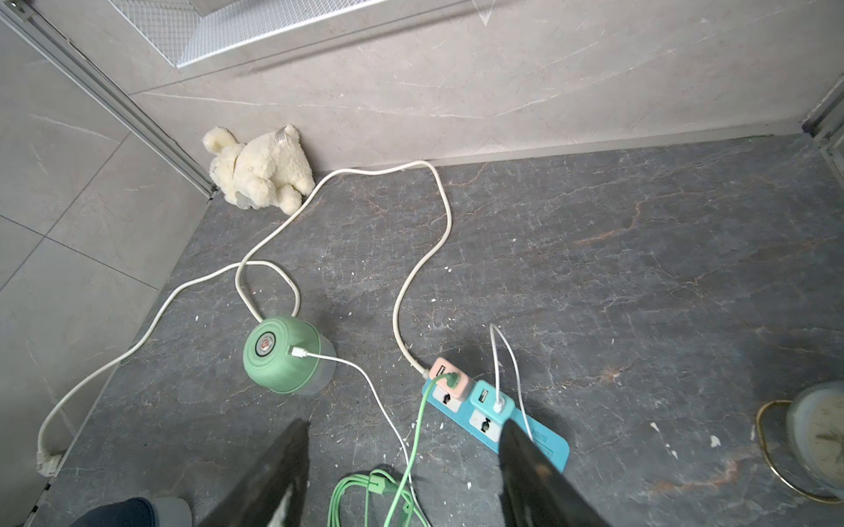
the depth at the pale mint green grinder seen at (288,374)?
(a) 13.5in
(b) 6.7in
a
